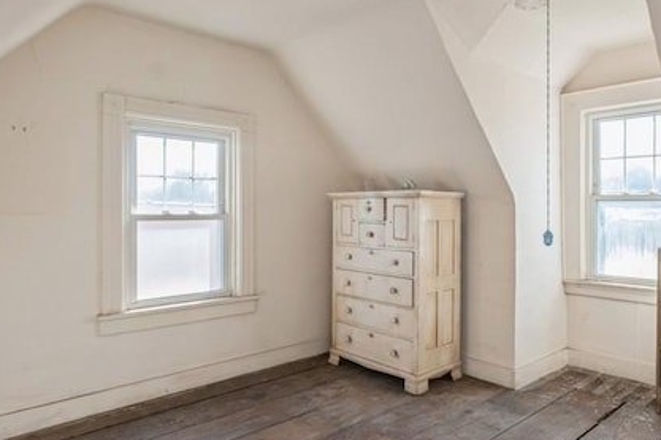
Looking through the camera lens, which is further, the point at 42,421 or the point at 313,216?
the point at 313,216

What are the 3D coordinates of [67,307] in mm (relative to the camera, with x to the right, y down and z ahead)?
(-1458, 499, 2959)

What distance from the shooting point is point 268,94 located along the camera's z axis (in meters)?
3.79

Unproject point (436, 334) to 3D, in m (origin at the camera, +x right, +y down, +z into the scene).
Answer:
(0.73, 0.79, 3.38)

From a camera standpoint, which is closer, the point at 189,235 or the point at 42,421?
the point at 42,421

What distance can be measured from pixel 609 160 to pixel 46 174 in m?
3.53

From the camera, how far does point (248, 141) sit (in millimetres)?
3665

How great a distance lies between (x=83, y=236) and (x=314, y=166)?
1732 mm

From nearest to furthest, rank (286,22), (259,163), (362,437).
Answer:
(362,437) → (286,22) → (259,163)

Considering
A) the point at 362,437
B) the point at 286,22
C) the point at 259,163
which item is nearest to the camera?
the point at 362,437

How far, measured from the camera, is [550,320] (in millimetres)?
3551

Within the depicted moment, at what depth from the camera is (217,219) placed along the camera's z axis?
3.62 meters

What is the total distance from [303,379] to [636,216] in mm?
2569

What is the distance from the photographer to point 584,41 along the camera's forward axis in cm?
320

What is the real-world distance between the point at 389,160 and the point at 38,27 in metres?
2.28

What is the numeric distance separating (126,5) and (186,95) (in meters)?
0.59

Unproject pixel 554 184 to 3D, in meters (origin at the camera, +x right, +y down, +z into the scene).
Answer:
(1.62, -0.26, 3.56)

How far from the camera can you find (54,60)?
115 inches

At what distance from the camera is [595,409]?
2859mm

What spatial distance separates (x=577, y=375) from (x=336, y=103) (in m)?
2.62

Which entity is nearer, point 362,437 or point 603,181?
point 362,437

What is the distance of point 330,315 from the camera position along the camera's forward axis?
413 centimetres

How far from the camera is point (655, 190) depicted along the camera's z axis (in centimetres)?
319
